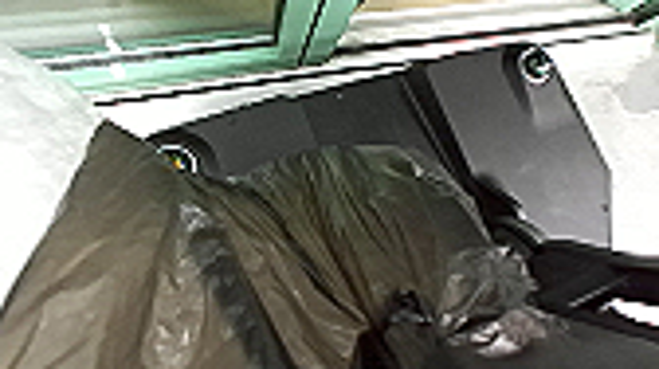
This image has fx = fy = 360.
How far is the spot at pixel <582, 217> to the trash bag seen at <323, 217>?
0.537 metres
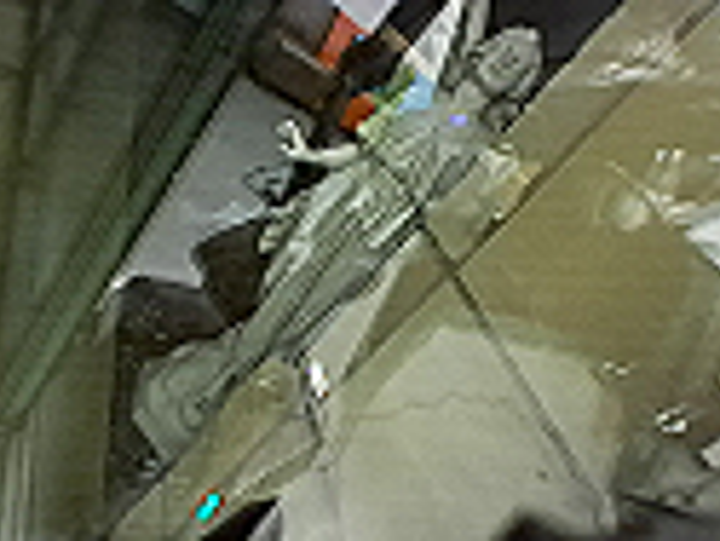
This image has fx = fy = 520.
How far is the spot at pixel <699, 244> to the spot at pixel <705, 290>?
0.024 metres
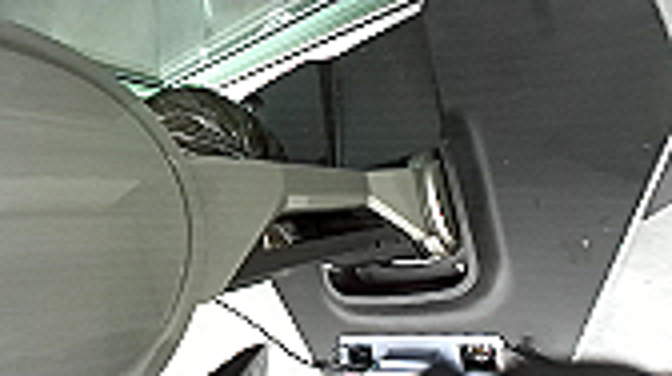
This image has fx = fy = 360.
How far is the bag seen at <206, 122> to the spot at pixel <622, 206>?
0.453 metres
